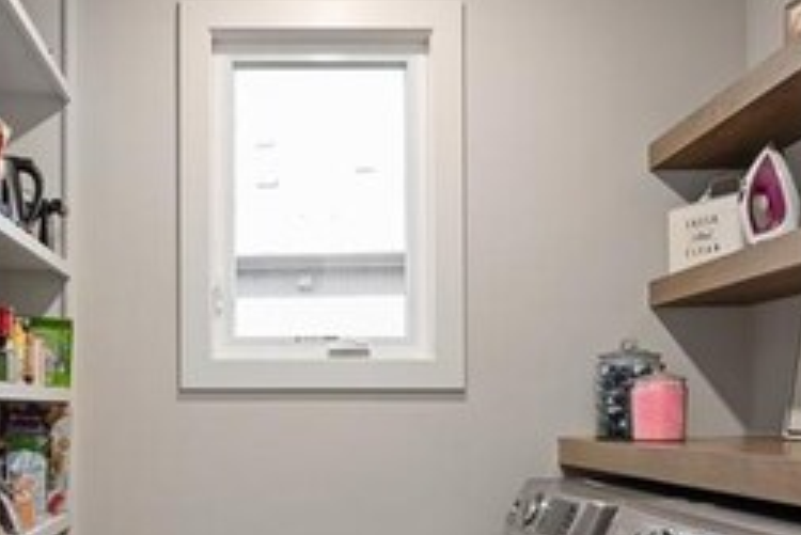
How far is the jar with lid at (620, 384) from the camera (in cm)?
241.6
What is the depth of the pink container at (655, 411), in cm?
231.6
